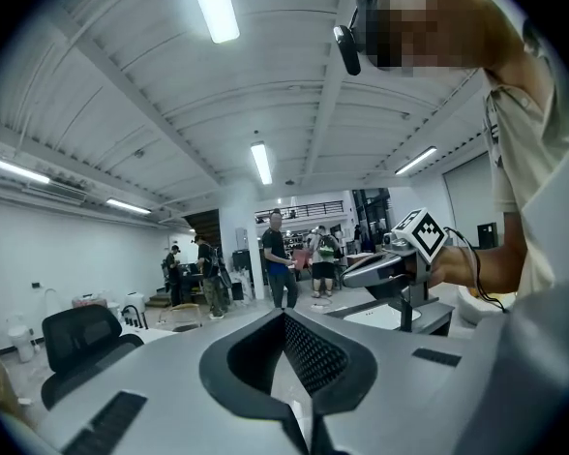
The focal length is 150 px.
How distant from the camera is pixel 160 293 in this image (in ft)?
12.199

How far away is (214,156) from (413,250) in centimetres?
277.9

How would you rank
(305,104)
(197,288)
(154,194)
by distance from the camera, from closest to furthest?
(305,104) → (154,194) → (197,288)

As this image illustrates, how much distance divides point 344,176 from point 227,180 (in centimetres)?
299.9

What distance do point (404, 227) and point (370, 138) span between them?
2.930 metres

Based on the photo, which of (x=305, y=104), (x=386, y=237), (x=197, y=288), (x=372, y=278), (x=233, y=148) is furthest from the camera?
(x=197, y=288)

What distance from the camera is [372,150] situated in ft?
8.562

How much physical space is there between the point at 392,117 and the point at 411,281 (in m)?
2.751

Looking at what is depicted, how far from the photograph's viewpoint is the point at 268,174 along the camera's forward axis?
100.79 inches

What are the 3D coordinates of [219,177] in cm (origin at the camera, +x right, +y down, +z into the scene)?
(-139.2, -108.4, 290.3)

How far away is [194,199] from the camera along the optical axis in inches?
148.33

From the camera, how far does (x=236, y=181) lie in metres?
3.286

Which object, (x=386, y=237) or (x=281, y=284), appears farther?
(x=281, y=284)

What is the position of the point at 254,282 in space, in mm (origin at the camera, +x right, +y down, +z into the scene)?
(-793, 1427, 3602)

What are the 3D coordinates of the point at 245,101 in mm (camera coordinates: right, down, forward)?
(-436, -1462, 1364)

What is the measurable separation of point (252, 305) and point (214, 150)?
3283mm

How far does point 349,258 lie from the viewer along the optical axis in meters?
3.571

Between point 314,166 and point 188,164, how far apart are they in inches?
101.89

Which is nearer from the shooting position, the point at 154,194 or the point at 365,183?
the point at 154,194

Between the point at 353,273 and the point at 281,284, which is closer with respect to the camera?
the point at 353,273

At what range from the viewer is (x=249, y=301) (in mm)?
3228

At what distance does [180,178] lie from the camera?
2.597 m

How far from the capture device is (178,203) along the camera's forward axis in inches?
145.51
